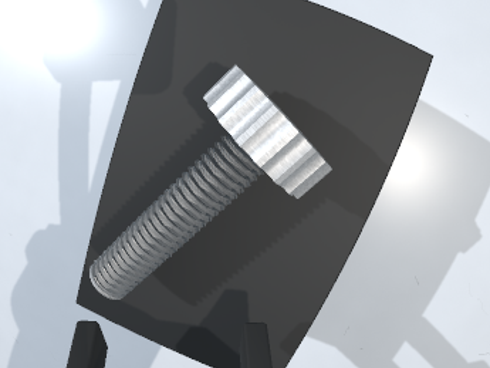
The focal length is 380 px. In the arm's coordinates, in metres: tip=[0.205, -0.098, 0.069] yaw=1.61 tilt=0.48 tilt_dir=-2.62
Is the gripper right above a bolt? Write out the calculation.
Bolt: at (213, 182)
Going straight down, the gripper lands at: (188, 304)
Gap right in the image: about 0.014 m
Gap up in the image: about 0.052 m
Image right, in the arm's axes = (cos(yaw), sin(yaw)) = (cos(1.61), sin(1.61)) = (-0.039, 0.999)
Image up, in the arm's axes = (-sin(yaw), cos(yaw)) = (-0.999, -0.039)
Move = gap right * image right + gap up * image up = 0.014 * (-0.039, 0.999) + 0.052 * (-0.999, -0.039) = (-0.052, 0.012) m
Target = tip + move = (0.205, -0.098) + (-0.052, 0.012) = (0.153, -0.086) m
Distance to move = sqrt((-0.052)^2 + 0.012^2) = 0.053 m
Lined up (within 0.02 m)? 0.053 >= 0.02, so no
